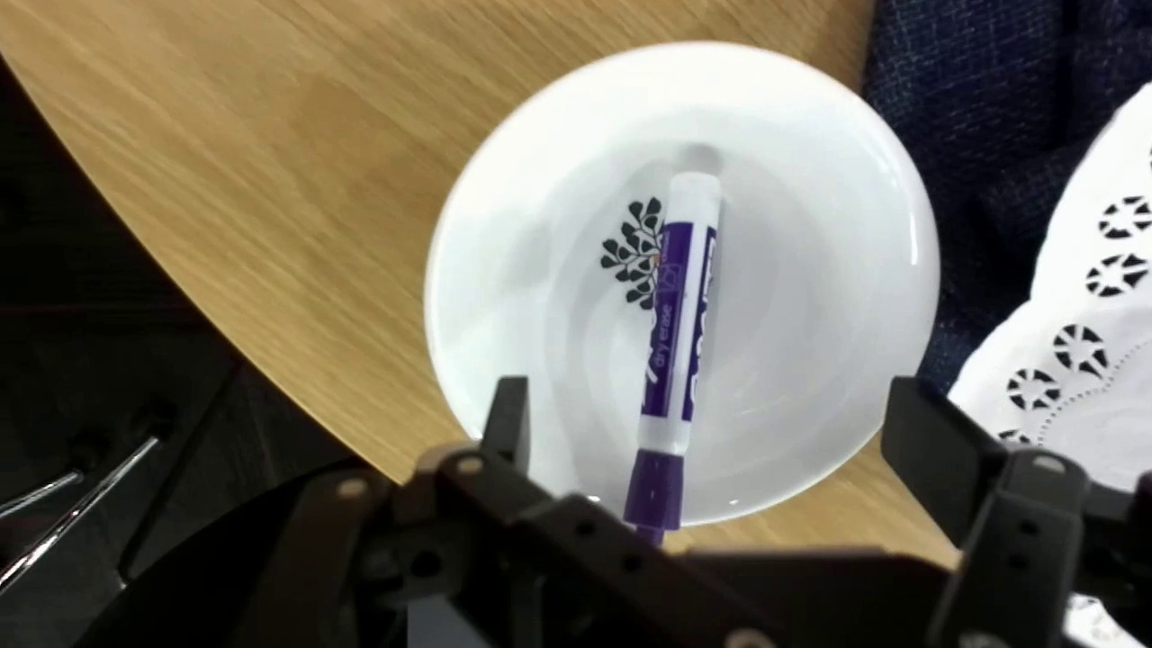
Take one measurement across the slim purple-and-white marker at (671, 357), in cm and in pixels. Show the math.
Physical span: about 1.4 cm
Opposite edges: (649, 355), (697, 361)
Span in the image = sqrt((697 - 649)^2 + (361 - 355)^2) = 48 px
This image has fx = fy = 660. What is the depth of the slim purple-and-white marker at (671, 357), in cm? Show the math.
Distance from the camera = focal length * physical span / span in the image = 660 * 1.4 / 48 = 19.2 cm
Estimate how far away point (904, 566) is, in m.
0.093
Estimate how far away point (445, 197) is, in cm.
23.4
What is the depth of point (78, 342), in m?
1.069
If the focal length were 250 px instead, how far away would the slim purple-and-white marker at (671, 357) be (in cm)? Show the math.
Distance from the camera = focal length * physical span / span in the image = 250 * 1.4 / 48 = 7.3 cm
